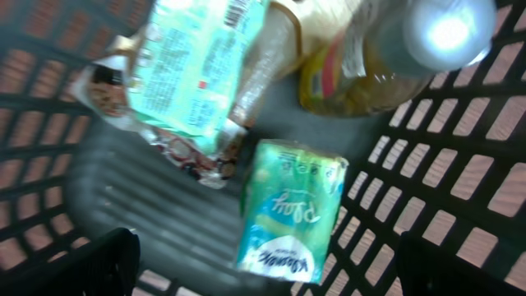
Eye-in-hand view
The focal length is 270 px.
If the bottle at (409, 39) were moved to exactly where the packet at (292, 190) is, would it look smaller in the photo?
Yes.
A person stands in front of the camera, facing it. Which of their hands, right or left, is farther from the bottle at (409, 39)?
Right.
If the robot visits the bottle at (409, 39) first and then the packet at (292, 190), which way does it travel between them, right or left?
Left.
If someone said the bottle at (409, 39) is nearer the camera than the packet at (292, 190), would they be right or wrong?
Right.
